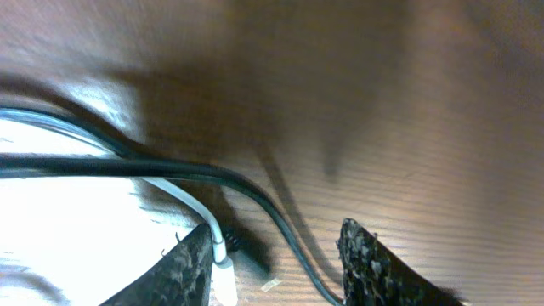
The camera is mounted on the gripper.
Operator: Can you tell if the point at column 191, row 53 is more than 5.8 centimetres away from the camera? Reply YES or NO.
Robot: YES
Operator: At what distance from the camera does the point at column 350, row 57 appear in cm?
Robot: Approx. 9.9 centimetres
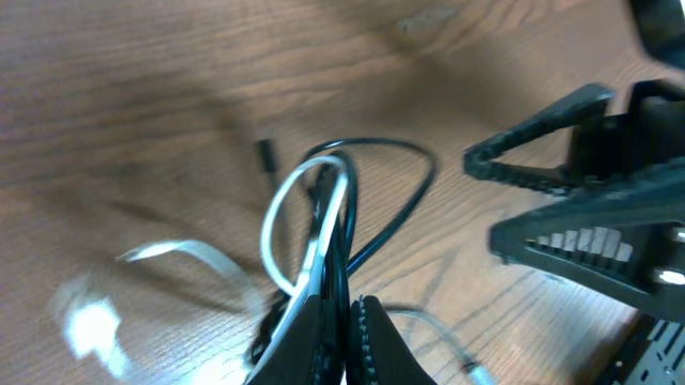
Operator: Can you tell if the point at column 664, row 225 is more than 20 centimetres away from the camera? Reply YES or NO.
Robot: NO
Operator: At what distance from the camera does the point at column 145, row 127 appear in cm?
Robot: Approx. 24.7 centimetres
